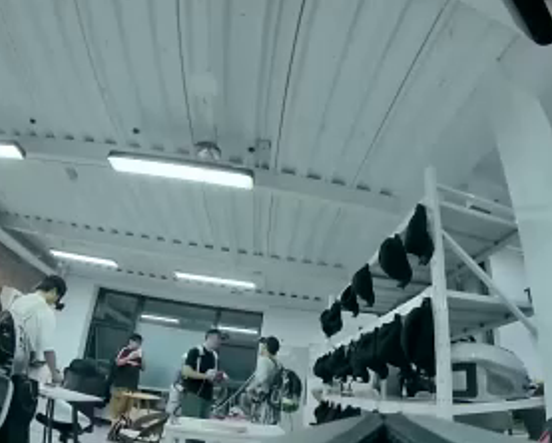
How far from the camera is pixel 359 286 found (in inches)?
67.55

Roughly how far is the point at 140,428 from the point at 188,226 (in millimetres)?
2502

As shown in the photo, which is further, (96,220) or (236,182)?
(96,220)

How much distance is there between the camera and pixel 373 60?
180.6 centimetres

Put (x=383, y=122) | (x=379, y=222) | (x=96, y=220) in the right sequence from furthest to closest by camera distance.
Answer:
(x=96, y=220), (x=379, y=222), (x=383, y=122)

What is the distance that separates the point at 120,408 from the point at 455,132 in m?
6.085

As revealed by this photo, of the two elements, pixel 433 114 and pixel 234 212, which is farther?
pixel 234 212

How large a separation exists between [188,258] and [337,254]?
2.283m

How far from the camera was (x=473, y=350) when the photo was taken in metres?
0.928

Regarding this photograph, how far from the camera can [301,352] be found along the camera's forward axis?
5.033 metres

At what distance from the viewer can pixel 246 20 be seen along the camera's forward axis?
178.5 cm

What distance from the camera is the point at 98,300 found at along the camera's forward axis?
5629mm

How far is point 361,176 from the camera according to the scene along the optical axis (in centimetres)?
277.2

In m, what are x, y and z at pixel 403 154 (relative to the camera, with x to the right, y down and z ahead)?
(1.054, -0.603, 2.413)

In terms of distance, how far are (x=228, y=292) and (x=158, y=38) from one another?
4.054 m

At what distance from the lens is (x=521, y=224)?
107.0 cm

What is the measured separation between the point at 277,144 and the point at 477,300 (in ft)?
6.818

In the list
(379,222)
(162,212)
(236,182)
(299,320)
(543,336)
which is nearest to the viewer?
(543,336)

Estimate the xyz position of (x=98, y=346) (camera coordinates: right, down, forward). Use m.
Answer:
(-3.408, 2.141, 5.295)

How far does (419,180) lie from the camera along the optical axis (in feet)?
8.599

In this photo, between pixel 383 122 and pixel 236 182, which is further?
pixel 236 182

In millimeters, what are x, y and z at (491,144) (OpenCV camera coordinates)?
(1686, -699, 2024)

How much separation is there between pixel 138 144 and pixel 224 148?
846 millimetres
